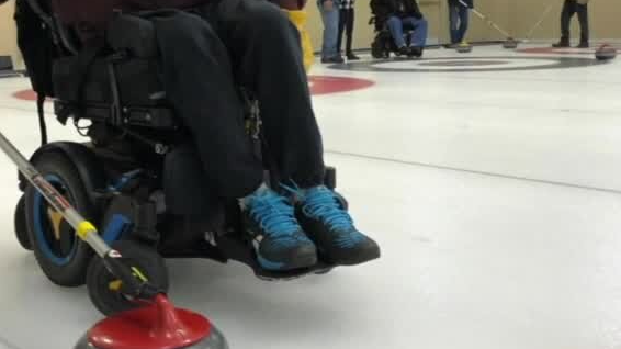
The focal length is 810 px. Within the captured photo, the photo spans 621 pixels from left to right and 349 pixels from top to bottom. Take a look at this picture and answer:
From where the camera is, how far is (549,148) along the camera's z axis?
9.09 ft

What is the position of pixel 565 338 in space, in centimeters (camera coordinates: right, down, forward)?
(36, 23, 121)

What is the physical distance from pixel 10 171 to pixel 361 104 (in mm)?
2053

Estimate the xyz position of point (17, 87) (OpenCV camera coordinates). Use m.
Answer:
(-2.20, -0.65, 5.84)

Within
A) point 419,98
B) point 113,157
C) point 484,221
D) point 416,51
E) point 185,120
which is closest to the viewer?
point 185,120

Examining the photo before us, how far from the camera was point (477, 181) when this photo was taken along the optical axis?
89.3 inches

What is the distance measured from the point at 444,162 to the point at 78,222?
5.18ft

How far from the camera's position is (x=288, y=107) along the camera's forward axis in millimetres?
1298

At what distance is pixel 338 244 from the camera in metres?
1.26

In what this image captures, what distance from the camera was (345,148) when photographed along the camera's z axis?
2892 millimetres

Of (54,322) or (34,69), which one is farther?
(34,69)

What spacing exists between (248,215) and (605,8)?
476 cm

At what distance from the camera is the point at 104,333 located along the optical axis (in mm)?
952

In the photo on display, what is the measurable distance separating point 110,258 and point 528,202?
1253 millimetres

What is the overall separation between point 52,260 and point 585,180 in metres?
1.46

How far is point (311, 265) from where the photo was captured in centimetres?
124

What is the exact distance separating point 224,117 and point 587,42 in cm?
587

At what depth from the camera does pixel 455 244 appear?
1.69 metres

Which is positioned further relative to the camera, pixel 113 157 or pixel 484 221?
pixel 484 221

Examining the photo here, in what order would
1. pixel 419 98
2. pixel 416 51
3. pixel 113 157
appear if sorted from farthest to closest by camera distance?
pixel 416 51 → pixel 419 98 → pixel 113 157

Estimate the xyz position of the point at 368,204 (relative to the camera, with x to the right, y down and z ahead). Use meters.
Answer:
(0.14, 0.07, 2.06)

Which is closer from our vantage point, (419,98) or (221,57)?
(221,57)

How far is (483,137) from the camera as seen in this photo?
9.90ft
